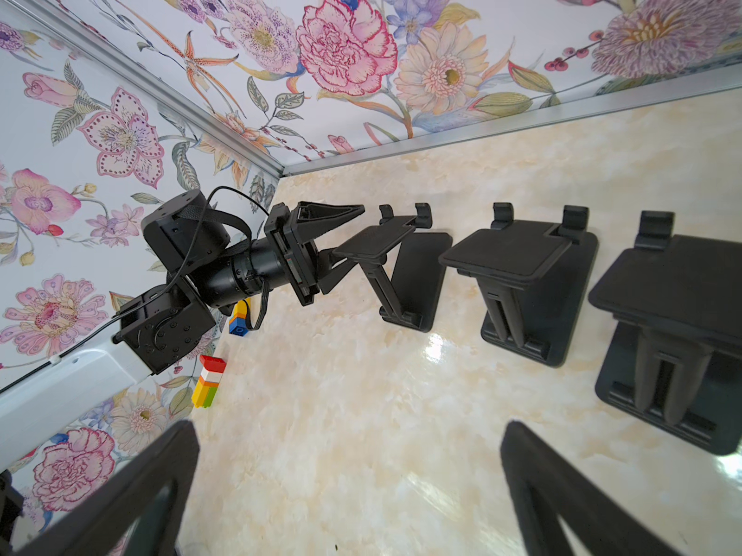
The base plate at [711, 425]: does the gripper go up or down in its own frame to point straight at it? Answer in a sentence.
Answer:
To aim directly at the base plate at [711, 425], the end effector must shift, in its own frame, down.
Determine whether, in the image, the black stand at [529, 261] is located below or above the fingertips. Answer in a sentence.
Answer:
The black stand at [529, 261] appears above the fingertips in the image.
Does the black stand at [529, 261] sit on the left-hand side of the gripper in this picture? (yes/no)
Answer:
no
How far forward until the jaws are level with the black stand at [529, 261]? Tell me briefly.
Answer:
Looks like 11.7 cm.
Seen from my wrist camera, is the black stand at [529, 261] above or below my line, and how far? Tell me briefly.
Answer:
0.2 cm up in the wrist view.
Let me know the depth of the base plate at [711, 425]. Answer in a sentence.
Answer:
The base plate at [711, 425] sits about 18.6 cm away.
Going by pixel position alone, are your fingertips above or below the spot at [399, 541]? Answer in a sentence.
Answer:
In the image, the fingertips are above the spot at [399, 541].
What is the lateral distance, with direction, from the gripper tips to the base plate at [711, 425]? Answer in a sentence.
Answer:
That's 21.5 cm right.
